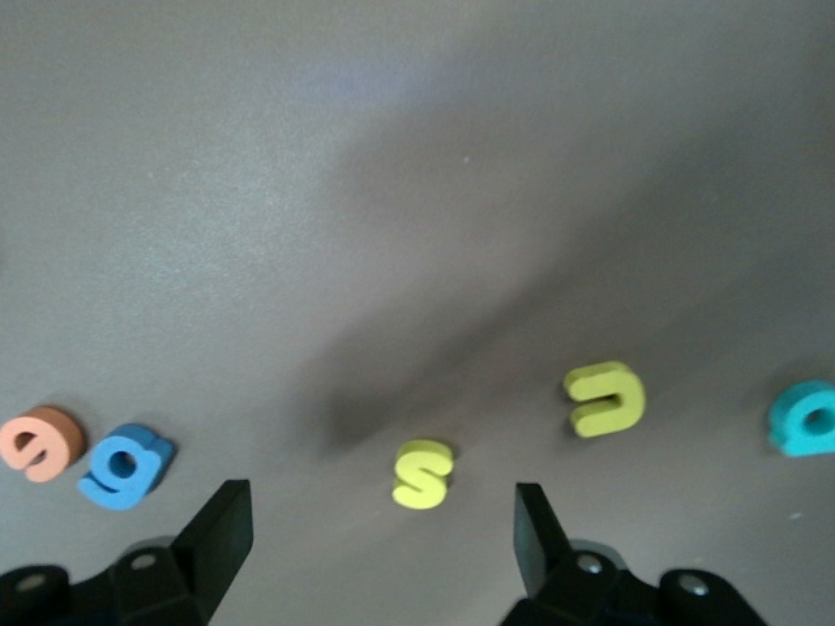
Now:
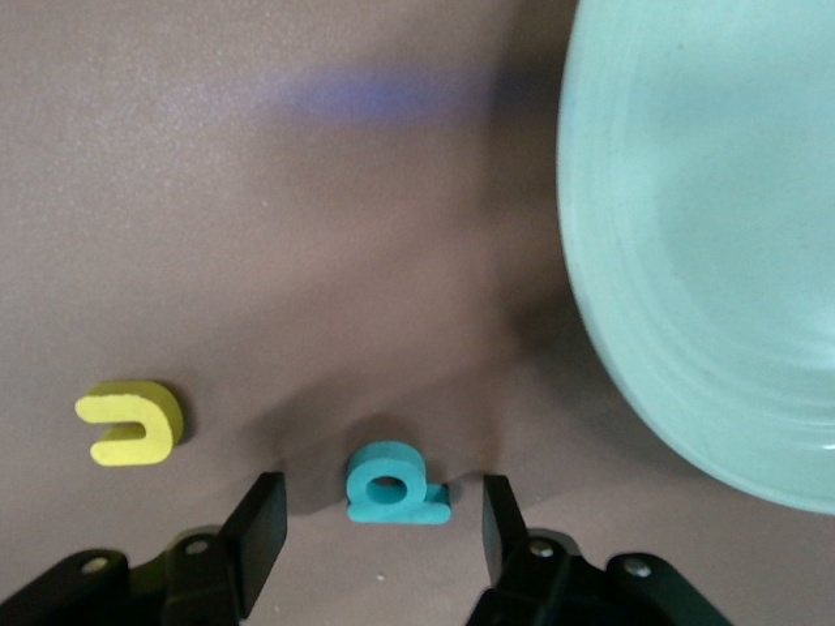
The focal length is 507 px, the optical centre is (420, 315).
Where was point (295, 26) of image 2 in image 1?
[746, 61]
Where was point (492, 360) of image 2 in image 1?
out of view
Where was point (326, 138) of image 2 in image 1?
[765, 139]
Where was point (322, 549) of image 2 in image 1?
[745, 494]
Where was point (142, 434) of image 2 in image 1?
[619, 404]
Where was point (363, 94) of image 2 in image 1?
[796, 99]
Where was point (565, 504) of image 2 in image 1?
out of view
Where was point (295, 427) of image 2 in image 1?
[728, 381]
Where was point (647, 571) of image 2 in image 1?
on the gripper
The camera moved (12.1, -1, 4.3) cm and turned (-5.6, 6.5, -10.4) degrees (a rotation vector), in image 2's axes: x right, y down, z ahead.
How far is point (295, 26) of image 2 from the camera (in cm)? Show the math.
Match in image 1: (746, 61)
Lens distortion: small
Corrected for the turn = (746, 61) rotated by (5.6, -6.5, 10.4) degrees = (726, 75)
Shift in x = 726 − 295 = 431 px
Pixels from centre = 726 − 420 = 306 px
Depth = (focal length × move right − pixels from centre × move ahead) / shift = (507 × 12.1 − 306 × 4.3) / 431 = (6134.7 − 1315.8) / 431 = 4818.9 / 431 = 11.2 cm
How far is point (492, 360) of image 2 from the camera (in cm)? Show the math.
Match in image 1: out of view, so can't triangulate
Depth ≈ 14.1 cm
